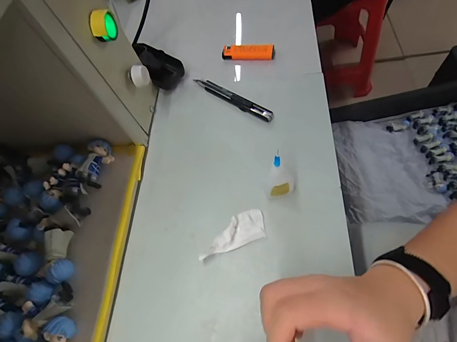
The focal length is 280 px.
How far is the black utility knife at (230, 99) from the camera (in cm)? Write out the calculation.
Edge pixels: (193, 79), (272, 118)
Actual span parallel to the image plane ≈ 12.8 cm
Span in the image = √((272 - 193)² + (118 - 79)²) = 88 px
Depth = focal length × actual span / span in the image = 280 × 12.8 / 88 = 40.7 cm
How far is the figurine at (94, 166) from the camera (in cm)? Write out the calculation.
Edge pixels: (106, 141), (87, 185)
Actual span parallel to the image plane ≈ 6.2 cm
Span in the image = √((106 - 87)² + (185 - 141)²) = 48 px
Depth = focal length × actual span / span in the image = 280 × 6.2 / 48 = 36.2 cm
